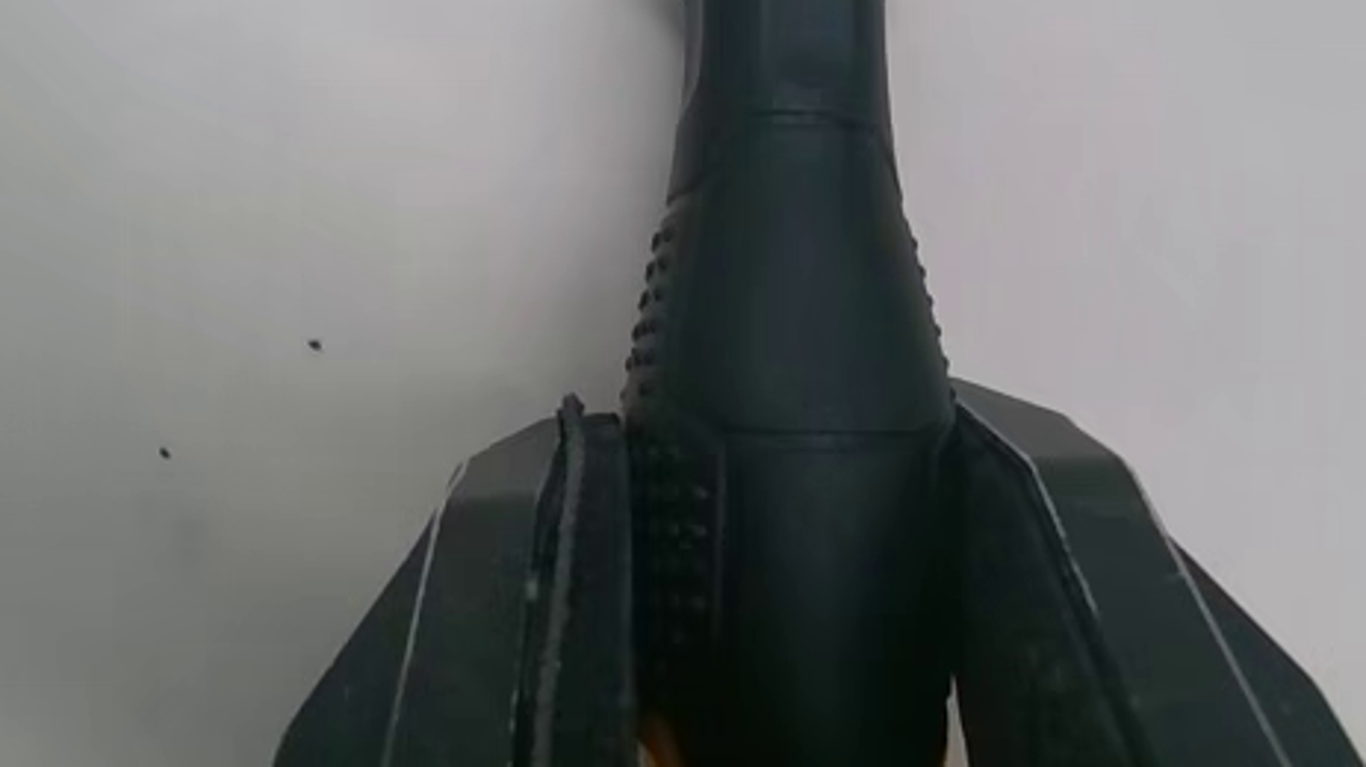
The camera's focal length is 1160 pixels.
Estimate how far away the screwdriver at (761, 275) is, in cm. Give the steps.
Physical size ≈ 2.0 cm
Opposite edges: (647, 275), (921, 275)
Apparent size = 921 - 647 = 274 px
Depth = focal length * physical size / apparent size = 1160 * 2.0 / 274 = 8.5 cm
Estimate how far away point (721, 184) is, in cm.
8.6
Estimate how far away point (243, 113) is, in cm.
10.5
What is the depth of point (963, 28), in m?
0.105
